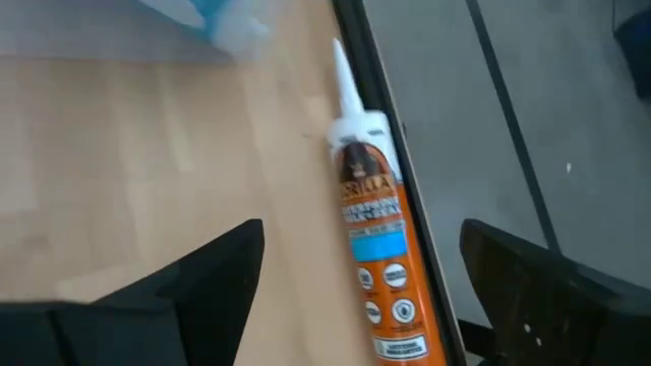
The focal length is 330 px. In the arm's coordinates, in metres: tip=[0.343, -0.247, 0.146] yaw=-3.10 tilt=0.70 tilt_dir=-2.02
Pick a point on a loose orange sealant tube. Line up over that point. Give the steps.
Loose orange sealant tube: pixel (378, 269)
Where the gripper would land: (267, 253)
Offset right in the image ≈ 0.071 m
Offset up in the image ≈ -0.011 m
Image right, in the arm's axes = (cos(yaw), sin(yaw)) = (cos(-3.10), sin(-3.10)) = (-0.999, -0.042)
Image up, in the arm's axes = (-sin(yaw), cos(yaw)) = (0.042, -0.999)
Move = offset right × image right + offset up × image up = 0.071 × (-0.999, -0.042) + (-0.011) × (0.042, -0.999) = (-0.071, 0.008) m
Target = tip + move = (0.343, -0.247) + (-0.071, 0.008) = (0.272, -0.239) m
Length of the move = √((-0.071)² + 0.008²) = 0.071 m
Lined up before the move (within 0.02 m)? 0.071 ≥ 0.02, so no
